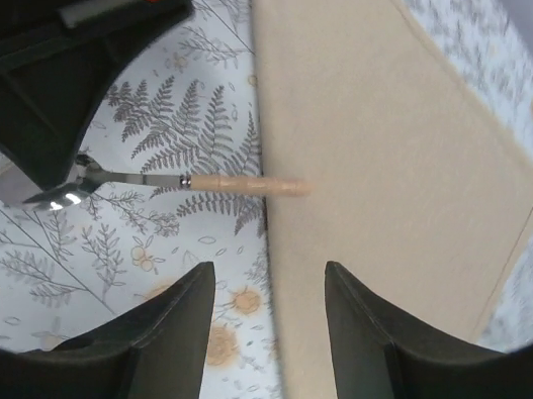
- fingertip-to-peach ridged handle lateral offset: left: 1.9cm
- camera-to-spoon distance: 25.5cm
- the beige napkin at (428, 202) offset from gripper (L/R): right: 14.6cm
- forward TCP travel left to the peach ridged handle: 13.2cm
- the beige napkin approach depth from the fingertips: 17.0cm
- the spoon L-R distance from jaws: left: 11.9cm
